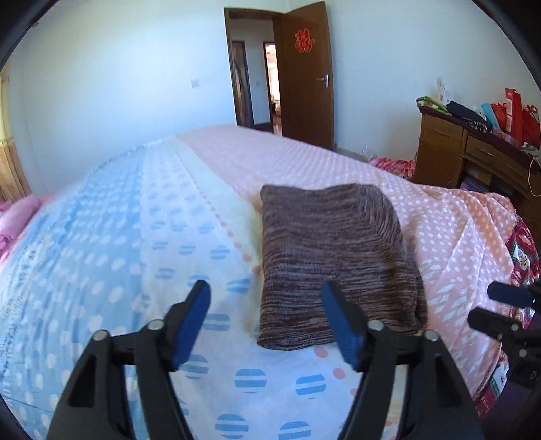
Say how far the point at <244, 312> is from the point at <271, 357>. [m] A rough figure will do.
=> 0.06 m
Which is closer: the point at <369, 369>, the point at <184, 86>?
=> The point at <369, 369>
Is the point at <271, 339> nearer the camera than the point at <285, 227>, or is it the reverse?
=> The point at <271, 339>
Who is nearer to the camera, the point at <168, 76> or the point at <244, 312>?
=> The point at <244, 312>
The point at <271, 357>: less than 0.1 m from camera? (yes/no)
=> No
